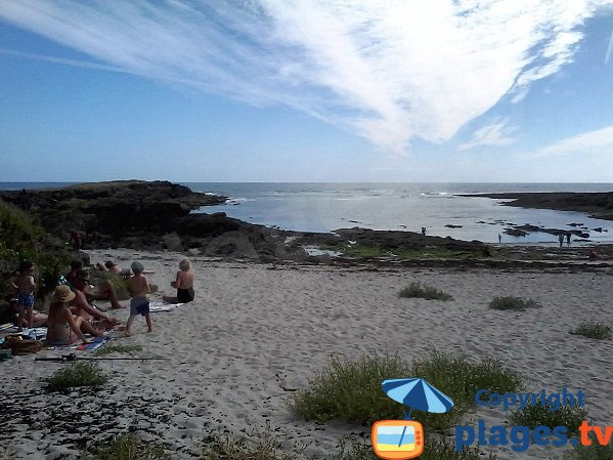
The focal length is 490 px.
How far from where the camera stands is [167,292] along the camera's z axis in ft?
43.6

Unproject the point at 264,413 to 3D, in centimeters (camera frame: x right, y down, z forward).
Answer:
(-45, 198, 530)

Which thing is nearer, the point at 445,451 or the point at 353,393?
the point at 445,451

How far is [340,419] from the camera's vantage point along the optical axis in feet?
16.6

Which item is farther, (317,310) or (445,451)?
(317,310)

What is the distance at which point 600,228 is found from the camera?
43.3 m

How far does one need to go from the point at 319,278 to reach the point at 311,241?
14.6m

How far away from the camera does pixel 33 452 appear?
433cm

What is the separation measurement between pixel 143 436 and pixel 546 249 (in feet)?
97.2

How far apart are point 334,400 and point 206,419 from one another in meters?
1.35

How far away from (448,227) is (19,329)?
40.2m

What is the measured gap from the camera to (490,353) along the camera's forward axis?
769cm

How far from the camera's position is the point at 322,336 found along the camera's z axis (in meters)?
8.80

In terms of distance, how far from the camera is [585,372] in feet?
22.2

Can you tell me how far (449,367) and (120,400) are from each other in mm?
3991

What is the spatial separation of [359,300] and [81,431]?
8.66 m

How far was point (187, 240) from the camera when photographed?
27.3 metres

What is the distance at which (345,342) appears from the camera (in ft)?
27.6

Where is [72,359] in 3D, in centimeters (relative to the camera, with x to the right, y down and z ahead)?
(-336, 185, 700)

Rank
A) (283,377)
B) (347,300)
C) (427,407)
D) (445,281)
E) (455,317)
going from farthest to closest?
(445,281) → (347,300) → (455,317) → (283,377) → (427,407)

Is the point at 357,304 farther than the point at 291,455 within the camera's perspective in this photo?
Yes

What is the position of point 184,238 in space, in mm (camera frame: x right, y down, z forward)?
(-6923, 470, 27789)

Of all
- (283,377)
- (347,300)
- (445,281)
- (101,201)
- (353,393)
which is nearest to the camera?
(353,393)
